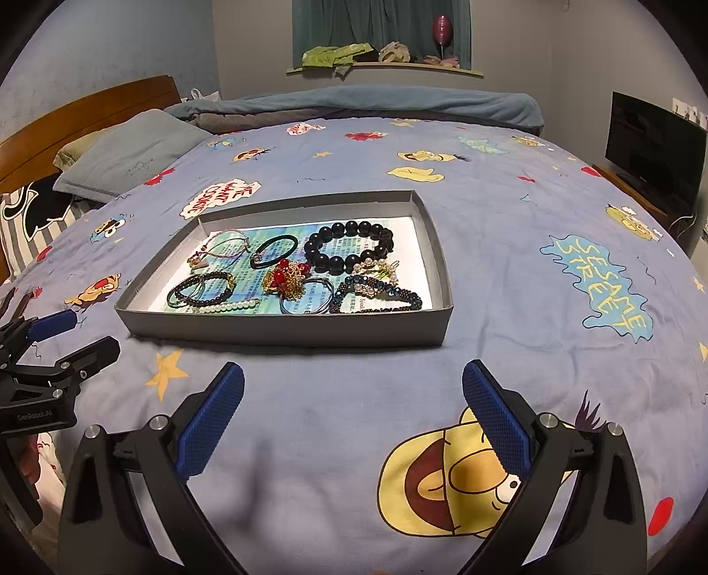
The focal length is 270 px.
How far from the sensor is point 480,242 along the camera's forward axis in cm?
26.3

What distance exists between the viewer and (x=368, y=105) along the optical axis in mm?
966

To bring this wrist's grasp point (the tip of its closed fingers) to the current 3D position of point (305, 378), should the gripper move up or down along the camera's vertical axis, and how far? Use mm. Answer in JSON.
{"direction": "down", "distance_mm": 20}

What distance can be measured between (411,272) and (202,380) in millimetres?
193

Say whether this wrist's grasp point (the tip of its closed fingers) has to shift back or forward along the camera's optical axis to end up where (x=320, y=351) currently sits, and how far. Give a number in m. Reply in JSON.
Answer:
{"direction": "forward", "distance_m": 0.051}

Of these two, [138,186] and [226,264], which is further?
[138,186]

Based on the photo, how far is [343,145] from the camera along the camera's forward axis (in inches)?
25.31

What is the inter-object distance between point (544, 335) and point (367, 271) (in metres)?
0.161

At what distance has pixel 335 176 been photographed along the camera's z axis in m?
0.453

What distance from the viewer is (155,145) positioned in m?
0.761

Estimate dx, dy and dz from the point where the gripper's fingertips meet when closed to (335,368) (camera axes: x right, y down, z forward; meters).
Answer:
(-0.011, 0.014, 0.041)

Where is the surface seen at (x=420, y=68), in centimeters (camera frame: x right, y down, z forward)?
(56.0, -178.5, 159.1)

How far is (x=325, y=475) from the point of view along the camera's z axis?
128mm

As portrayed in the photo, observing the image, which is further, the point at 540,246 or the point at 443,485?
the point at 540,246

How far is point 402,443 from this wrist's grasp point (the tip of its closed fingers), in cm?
5.7

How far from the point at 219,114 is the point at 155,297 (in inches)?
48.05

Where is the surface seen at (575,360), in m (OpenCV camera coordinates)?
(0.166, 0.052, 0.146)

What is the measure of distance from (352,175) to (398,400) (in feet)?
1.318

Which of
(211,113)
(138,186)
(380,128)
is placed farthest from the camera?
(211,113)

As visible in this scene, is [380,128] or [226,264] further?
[380,128]

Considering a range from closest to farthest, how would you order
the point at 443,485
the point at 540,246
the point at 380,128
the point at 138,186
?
the point at 443,485
the point at 540,246
the point at 138,186
the point at 380,128

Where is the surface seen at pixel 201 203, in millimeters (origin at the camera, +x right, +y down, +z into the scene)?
(-280, -164, 438)

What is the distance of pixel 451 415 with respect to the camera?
0.454 feet

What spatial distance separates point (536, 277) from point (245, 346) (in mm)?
263

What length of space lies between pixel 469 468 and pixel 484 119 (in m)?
1.230

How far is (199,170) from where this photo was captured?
632mm

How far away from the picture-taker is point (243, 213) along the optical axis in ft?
1.069
